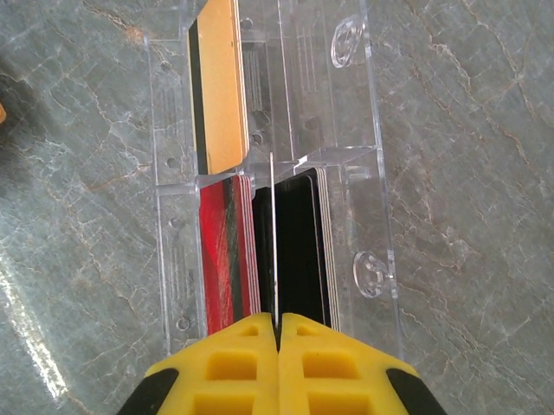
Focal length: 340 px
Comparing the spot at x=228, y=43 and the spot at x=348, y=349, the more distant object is the spot at x=228, y=43.
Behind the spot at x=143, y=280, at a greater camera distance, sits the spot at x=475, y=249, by 3 centimeters.
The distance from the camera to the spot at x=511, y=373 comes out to 23 centimeters.
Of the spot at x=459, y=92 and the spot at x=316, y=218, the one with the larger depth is the spot at x=459, y=92.
